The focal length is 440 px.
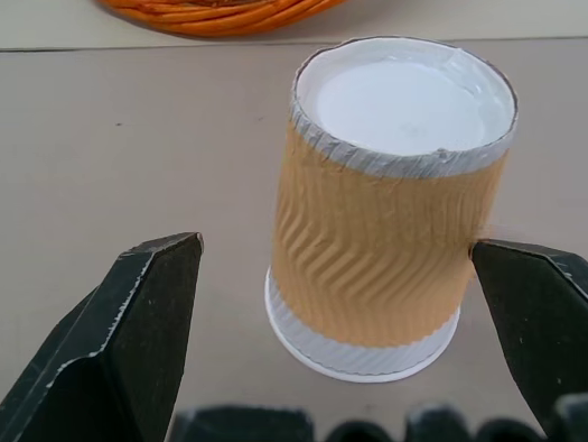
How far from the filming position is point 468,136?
0.095m

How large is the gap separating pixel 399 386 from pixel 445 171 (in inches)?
2.52

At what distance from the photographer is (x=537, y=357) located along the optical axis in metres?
0.076

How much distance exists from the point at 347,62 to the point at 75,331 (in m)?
0.089

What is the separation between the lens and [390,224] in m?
0.096

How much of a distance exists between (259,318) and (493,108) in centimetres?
8.7

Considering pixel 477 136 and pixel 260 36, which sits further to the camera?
pixel 260 36

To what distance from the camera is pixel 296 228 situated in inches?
4.31

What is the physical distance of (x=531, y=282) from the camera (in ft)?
0.253

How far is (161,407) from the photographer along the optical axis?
0.071 m

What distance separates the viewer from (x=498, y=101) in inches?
4.09

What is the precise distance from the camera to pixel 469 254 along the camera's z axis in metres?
0.109

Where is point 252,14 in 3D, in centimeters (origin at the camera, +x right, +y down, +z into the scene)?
(-2.5, -12.3, 26.3)

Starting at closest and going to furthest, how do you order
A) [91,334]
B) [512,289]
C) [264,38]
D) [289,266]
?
[91,334] < [512,289] < [289,266] < [264,38]

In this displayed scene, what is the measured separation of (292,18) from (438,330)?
8.61 inches

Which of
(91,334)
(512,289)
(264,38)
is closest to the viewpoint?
(91,334)

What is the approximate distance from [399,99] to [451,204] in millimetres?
28

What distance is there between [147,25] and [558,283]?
281mm

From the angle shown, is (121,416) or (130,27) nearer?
(121,416)

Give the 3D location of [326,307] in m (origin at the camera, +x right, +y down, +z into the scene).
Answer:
(0.009, 0.023, 0.117)

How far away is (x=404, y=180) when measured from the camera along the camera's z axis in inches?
3.54

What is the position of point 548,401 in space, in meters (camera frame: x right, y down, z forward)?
(0.043, 0.030, 0.072)

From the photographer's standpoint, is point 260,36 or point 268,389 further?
point 260,36
